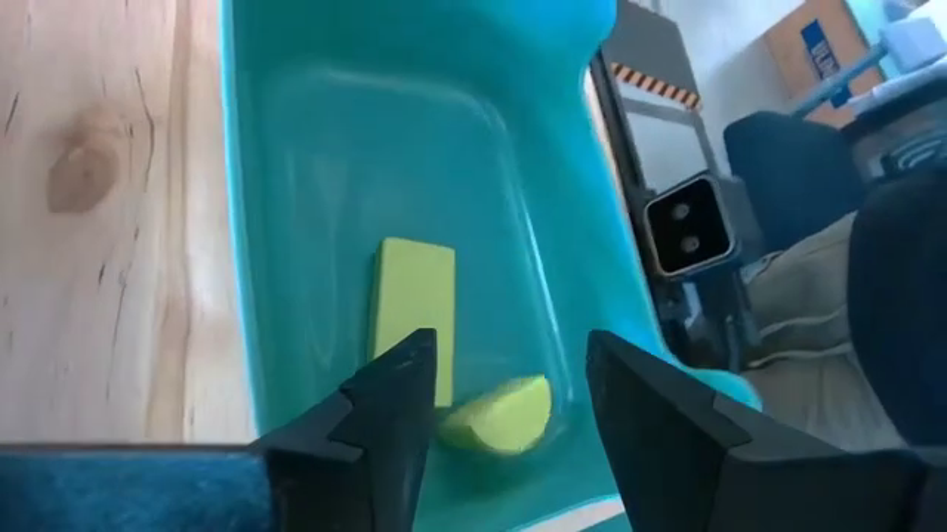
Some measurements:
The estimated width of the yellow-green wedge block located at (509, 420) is 2.3 cm.
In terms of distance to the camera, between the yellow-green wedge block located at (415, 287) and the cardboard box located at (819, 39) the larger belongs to the cardboard box.
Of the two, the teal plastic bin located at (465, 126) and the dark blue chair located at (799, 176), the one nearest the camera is the teal plastic bin.
